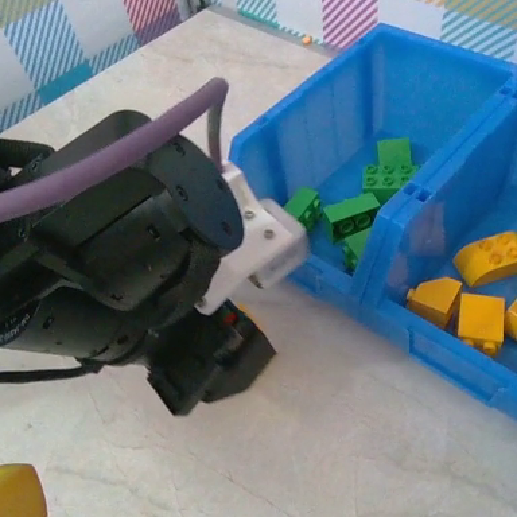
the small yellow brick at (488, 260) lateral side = right
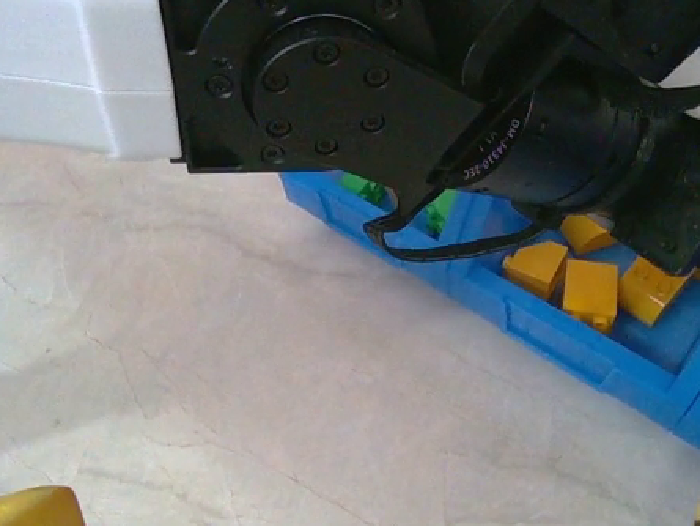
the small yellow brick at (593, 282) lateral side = right
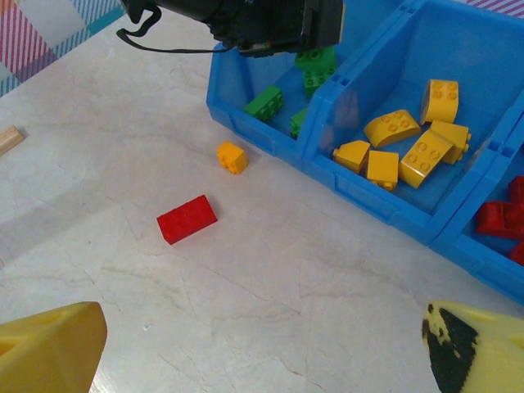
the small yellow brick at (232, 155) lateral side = left
